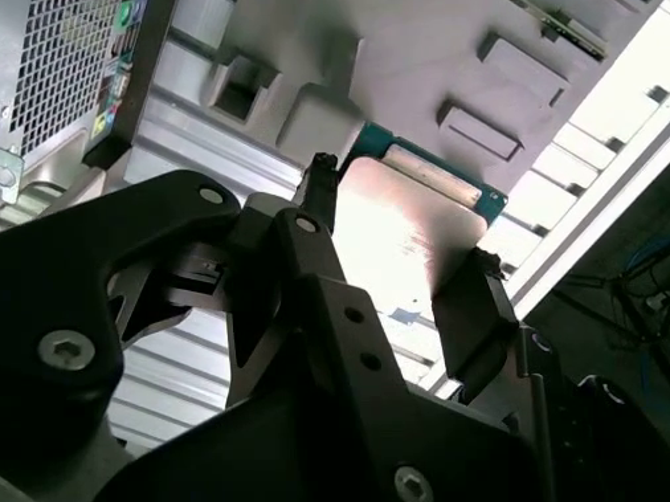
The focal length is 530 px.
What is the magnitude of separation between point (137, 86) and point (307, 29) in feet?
0.368

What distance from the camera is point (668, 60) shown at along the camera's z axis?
323 millimetres

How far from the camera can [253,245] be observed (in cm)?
10.8

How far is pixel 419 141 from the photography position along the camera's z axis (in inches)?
14.07

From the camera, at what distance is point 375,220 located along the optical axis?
5.65 inches

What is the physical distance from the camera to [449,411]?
0.276 feet

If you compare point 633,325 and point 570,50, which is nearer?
point 570,50

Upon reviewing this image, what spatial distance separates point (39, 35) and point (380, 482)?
0.222 m

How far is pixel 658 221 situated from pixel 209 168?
128.3cm

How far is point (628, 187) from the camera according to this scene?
37.0 cm

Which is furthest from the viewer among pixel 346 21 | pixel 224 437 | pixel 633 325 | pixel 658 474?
pixel 633 325

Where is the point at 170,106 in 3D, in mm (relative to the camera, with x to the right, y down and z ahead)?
(-111, -98, 363)

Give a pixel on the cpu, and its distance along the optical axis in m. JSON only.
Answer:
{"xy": [407, 229], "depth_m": 0.145}

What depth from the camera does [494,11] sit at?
0.310m

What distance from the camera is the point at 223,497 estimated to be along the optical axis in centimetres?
5.8

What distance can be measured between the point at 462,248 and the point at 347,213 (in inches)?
1.34

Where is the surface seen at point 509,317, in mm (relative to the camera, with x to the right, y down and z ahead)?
(43, 16, 126)

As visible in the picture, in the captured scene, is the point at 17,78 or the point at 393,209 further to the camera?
the point at 17,78
